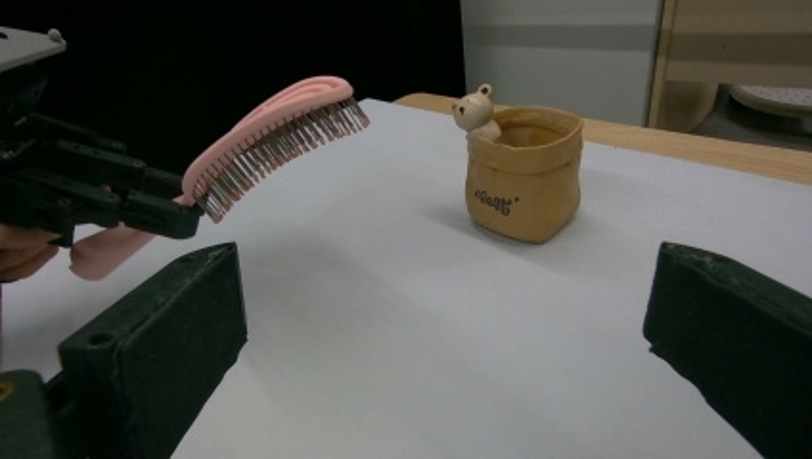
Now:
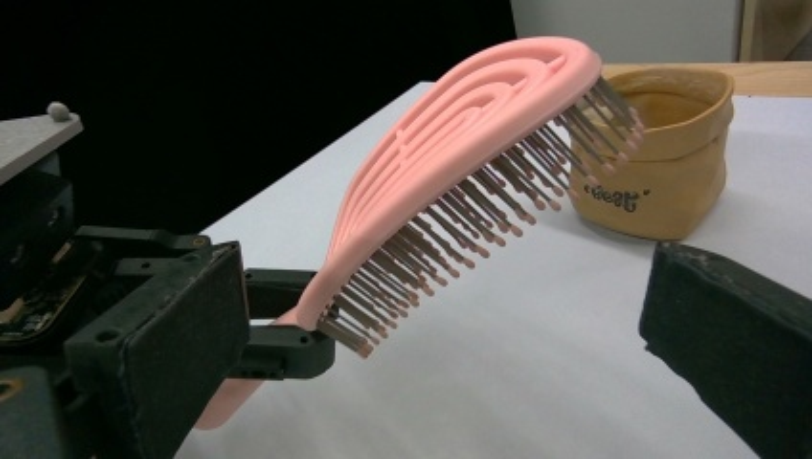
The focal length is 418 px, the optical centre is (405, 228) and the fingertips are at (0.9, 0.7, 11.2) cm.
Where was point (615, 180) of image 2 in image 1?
[495, 187]
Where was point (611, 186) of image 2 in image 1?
[493, 192]
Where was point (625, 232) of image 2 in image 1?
[503, 234]
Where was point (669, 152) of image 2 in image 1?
[531, 167]
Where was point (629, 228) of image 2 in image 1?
[505, 230]
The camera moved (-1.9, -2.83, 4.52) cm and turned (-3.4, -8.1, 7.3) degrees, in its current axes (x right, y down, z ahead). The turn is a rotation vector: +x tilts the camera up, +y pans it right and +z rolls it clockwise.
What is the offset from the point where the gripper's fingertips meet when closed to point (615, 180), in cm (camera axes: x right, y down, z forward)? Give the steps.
Match in image 1: (495, 187)
Lens distortion: small
Corrected for the turn = (495, 187) rotated by (3.4, 8.1, -7.3) degrees = (552, 144)
Disparity in x = 552 - 615 = -63 px
Pixels from centre = 552 - 405 = 147 px
Depth = (focal length * move right - pixels from centre * move ahead) / disparity = (418 * (-1.9) - 147 * 4.52) / (-63) = (-794.2 - 664.44) / (-63) = -1458.64 / (-63) = 23.2 cm
Right of the camera = (x - centre x) * depth / focal length = (615 - 405) * 23.2 / 418 = 11.7 cm
Down from the camera = (y - centre y) * depth / focal length = (180 - 228) * 23.2 / 418 = -2.7 cm
Offset = (right, down, depth) - fingertips = (11.7, -2.7, 23.2) - (0.9, 0.7, 11.2) = (10.8, -3.4, 12.0) cm
Between the fingers? no
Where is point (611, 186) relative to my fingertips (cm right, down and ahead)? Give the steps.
Match in image 1: (493, 192)
Lens distortion: small
Corrected for the turn = (493, 192) rotated by (3.4, 8.1, -7.3) degrees = (551, 150)
Disparity in x = 551 - 611 = -60 px
Pixels from centre = 551 - 405 = 146 px
Depth = (focal length * move right - pixels from centre * move ahead) / disparity = (418 * (-1.9) - 146 * 4.52) / (-60) = (-794.2 - 659.92) / (-60) = -1454.12 / (-60) = 24.2 cm
Right of the camera ~ 12.1 cm
Down from the camera ~ -2.5 cm
Offset = (right, down, depth) - fingertips = (12.1, -2.5, 24.2) - (0.9, 0.7, 11.2) = (11.2, -3.2, 13.0) cm
Between the fingers? no
